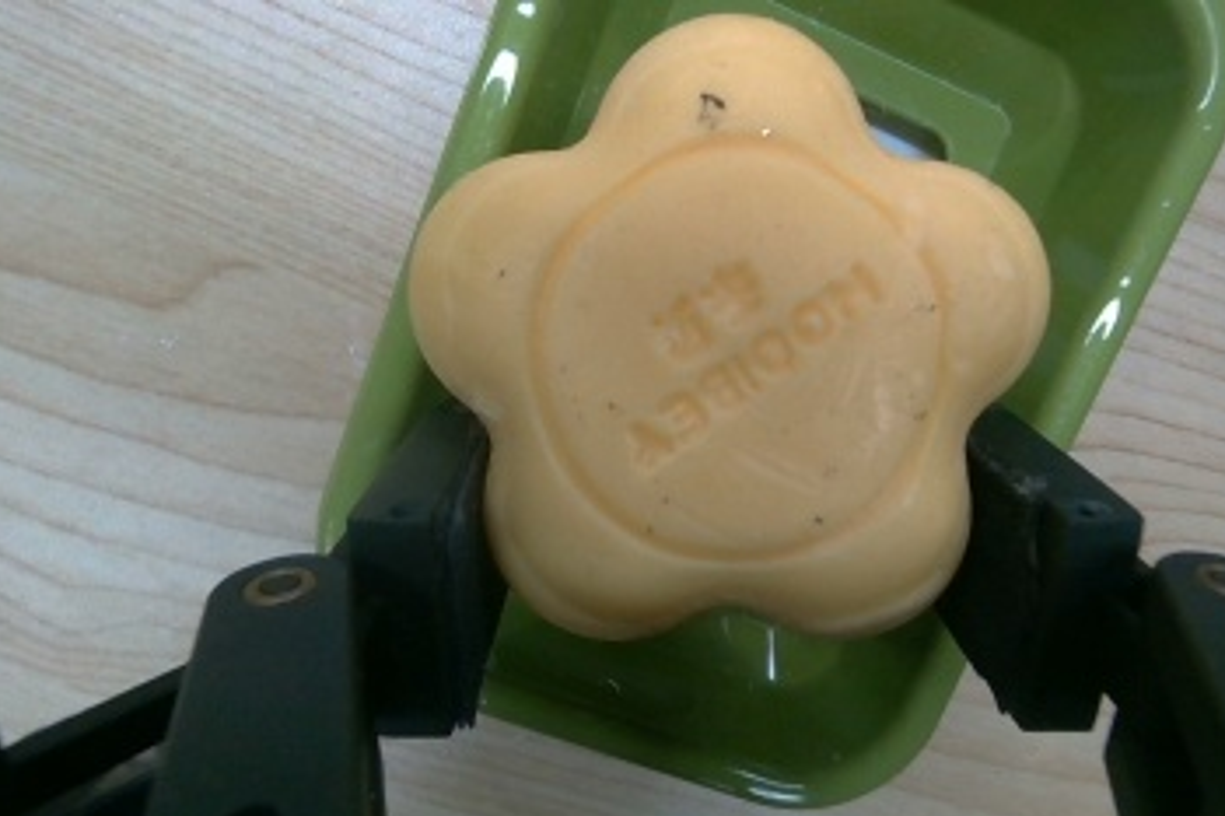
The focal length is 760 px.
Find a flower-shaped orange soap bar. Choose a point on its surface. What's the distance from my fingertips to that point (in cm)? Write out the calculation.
Where the fingertips would meet: pixel (727, 464), depth ≈ 11.2 cm
Flower-shaped orange soap bar: pixel (733, 299), depth ≈ 6.9 cm
Ahead = object depth - fingertip depth = 6.9 - 11.2 = -4.3 cm
Right of the fingertips ≈ -0.3 cm
Down from the fingertips ≈ -1.7 cm
Distance = √(ahead² + right² + down²) = √((-4.3)² + (-0.3)² + (-1.7)²) = 4.6 cm
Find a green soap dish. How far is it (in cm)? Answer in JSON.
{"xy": [1069, 96], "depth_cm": 11.6}
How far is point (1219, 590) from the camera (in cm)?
6.6
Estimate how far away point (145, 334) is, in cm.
12.8
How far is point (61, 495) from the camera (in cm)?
13.2
